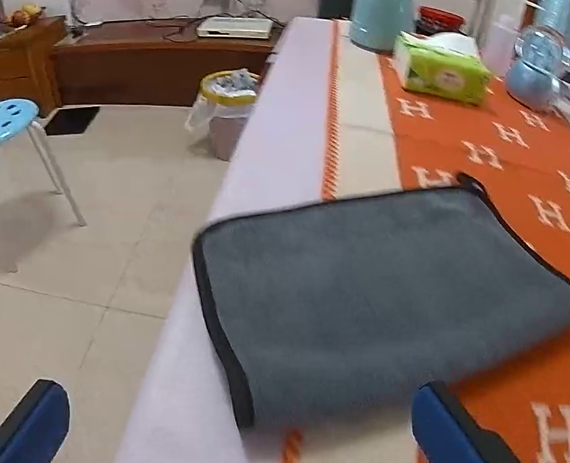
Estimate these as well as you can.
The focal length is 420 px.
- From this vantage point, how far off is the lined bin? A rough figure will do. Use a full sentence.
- In this image, the depth of the lined bin is roughly 154 centimeters.
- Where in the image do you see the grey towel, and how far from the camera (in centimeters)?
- [381, 302], 28 centimeters
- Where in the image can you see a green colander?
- I don't see any green colander in this image.
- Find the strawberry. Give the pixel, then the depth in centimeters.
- I don't see any strawberry in this image.
